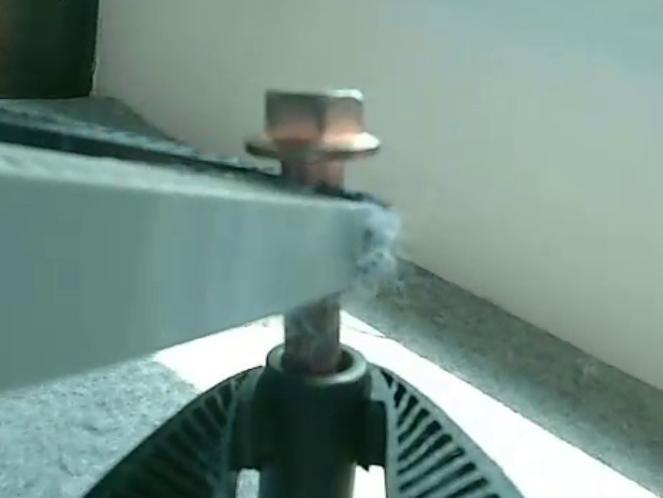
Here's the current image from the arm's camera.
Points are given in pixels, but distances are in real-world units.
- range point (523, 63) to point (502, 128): 47 mm
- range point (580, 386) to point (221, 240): 413 mm
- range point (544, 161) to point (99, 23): 522 mm
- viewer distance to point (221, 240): 72 mm
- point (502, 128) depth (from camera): 480 mm
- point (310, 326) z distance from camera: 116 mm
